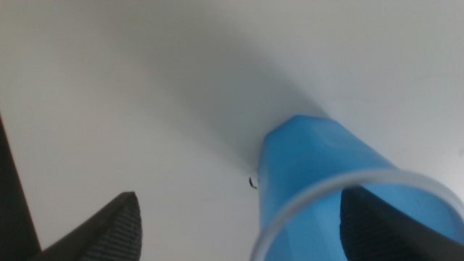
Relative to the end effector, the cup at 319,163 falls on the right.
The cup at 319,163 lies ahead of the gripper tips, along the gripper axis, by 1.7 in.
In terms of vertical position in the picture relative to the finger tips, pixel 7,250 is further down.
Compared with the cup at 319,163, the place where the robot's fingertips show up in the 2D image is lower.
